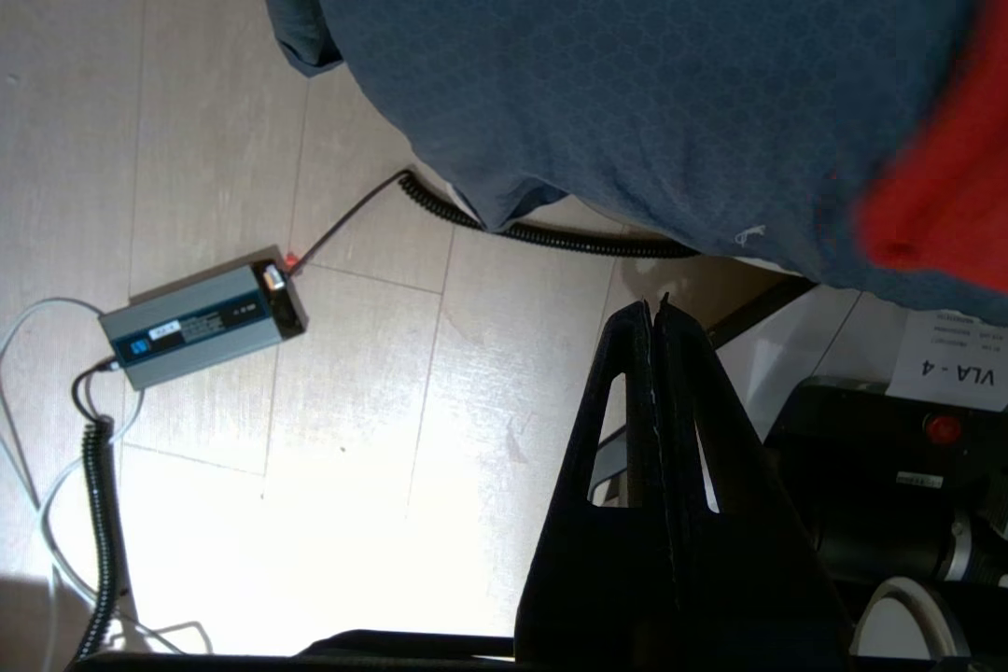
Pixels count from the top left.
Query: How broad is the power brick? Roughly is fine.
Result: roughly 114 millimetres
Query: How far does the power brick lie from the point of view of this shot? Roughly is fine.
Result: Roughly 758 millimetres from the viewpoint.
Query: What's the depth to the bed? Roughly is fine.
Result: Approximately 201 millimetres.
